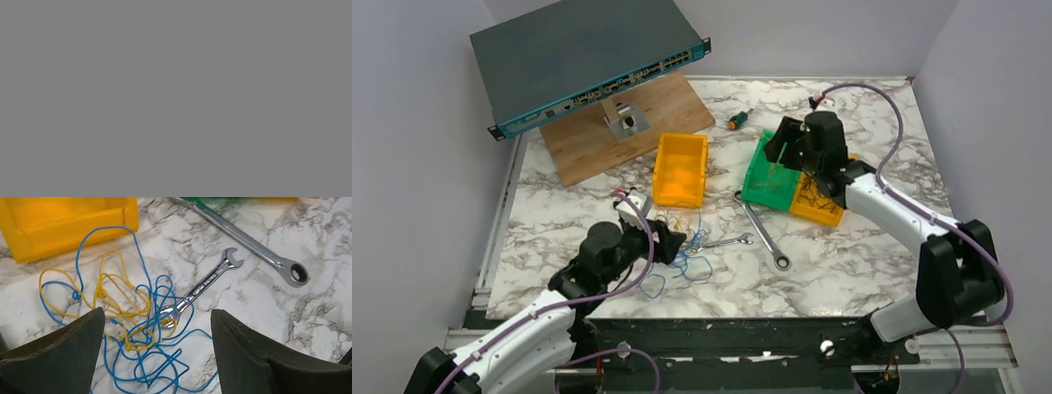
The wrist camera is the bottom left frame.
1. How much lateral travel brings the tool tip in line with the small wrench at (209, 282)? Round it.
5 centimetres right
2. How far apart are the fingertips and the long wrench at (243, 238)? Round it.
23 centimetres
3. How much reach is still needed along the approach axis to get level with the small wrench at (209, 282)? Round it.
11 centimetres
